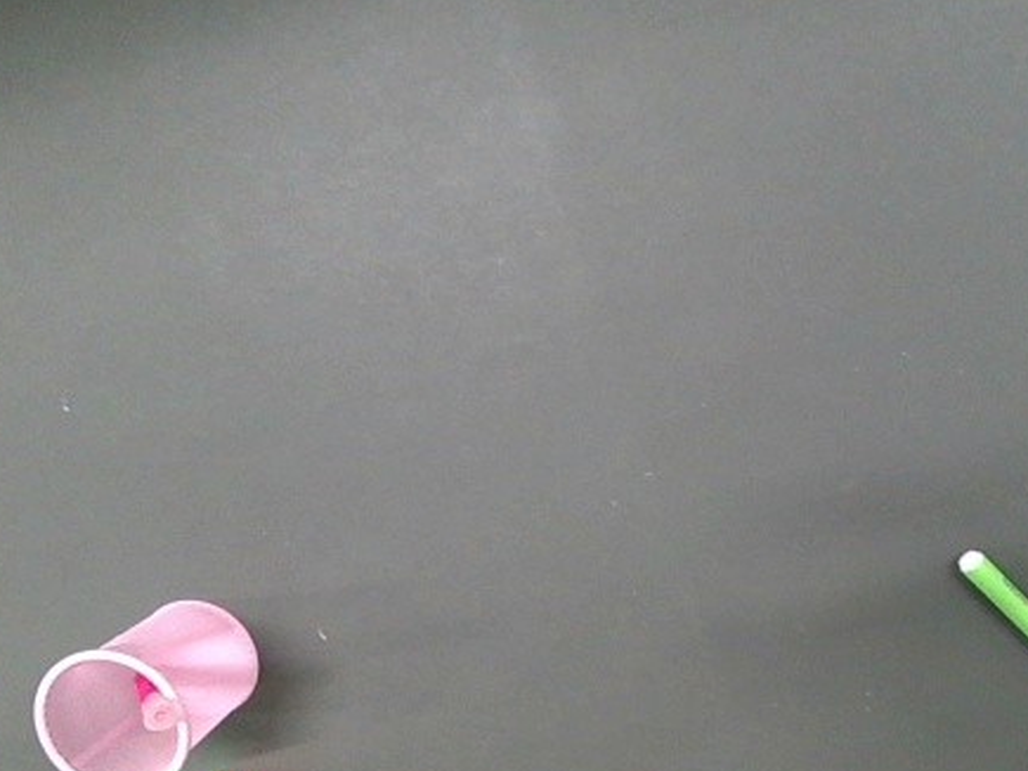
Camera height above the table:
53.9 cm.
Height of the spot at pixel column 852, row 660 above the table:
0.0 cm.
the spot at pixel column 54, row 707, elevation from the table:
8.9 cm.
